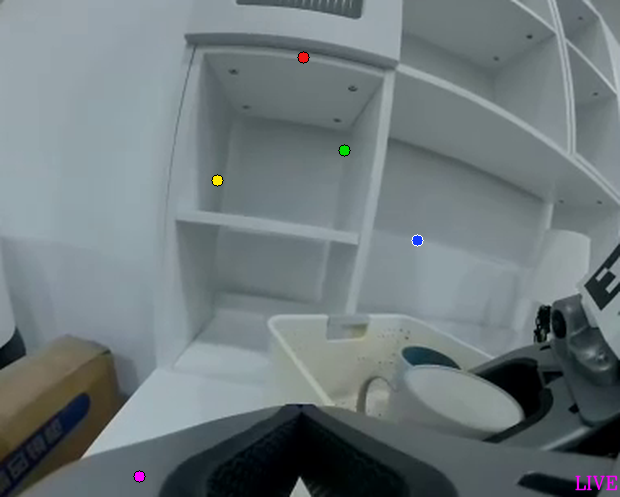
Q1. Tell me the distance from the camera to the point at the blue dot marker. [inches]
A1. 23.8 inches.

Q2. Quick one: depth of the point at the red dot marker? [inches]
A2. 12.1 inches.

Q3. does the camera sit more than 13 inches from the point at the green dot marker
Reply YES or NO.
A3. YES.

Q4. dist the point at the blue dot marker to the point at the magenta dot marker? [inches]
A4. 25.8 inches.

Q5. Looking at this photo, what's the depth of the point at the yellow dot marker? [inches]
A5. 18.8 inches.

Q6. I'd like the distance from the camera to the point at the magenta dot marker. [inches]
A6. 1.4 inches.

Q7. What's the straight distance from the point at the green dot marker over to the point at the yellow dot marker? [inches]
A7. 11.2 inches.

